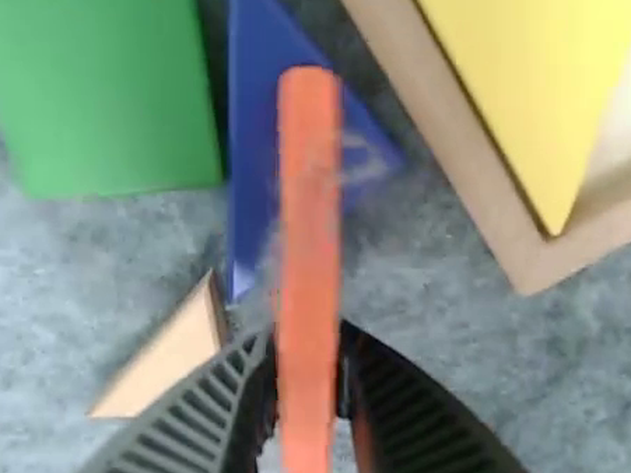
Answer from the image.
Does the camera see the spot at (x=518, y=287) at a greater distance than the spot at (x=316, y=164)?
yes
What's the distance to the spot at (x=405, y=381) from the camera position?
108 mm
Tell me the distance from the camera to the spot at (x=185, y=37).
107 mm
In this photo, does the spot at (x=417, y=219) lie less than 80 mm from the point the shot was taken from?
no
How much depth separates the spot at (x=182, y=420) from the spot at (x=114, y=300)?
44 mm
